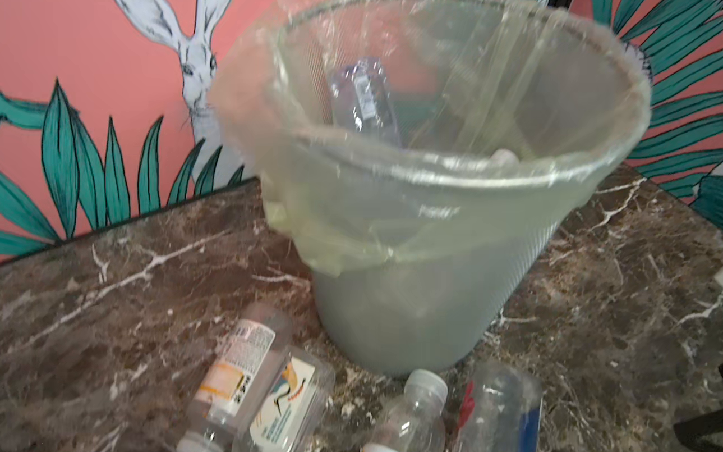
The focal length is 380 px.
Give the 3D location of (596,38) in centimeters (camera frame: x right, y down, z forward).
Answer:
(18.1, -13.4, 30.8)

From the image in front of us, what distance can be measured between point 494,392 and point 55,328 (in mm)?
498

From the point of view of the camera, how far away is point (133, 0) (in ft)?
1.46

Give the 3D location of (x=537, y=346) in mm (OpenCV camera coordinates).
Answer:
(206, 134, 442)

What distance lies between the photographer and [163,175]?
57.4cm

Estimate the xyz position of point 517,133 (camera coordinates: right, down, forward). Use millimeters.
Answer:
(152, -83, 382)

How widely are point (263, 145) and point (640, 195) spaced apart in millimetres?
645

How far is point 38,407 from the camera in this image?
0.37 m

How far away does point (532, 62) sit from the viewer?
35.1 centimetres

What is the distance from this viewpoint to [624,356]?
437mm

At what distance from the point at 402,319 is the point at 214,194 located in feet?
1.34

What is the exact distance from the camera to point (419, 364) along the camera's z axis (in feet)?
1.25

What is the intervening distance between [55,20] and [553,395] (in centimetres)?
66.1

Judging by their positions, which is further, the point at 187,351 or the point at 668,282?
the point at 668,282

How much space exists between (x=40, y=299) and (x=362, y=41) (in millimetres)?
482

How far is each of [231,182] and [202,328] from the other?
272 mm

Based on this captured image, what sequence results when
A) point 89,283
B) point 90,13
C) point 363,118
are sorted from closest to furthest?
point 363,118
point 90,13
point 89,283

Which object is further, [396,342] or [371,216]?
[396,342]

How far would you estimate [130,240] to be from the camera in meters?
0.53

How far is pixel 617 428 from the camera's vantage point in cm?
38.3

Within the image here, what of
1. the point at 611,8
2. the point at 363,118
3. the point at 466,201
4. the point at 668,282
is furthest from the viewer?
the point at 611,8

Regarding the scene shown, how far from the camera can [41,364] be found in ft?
1.32

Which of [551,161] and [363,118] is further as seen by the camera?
[363,118]
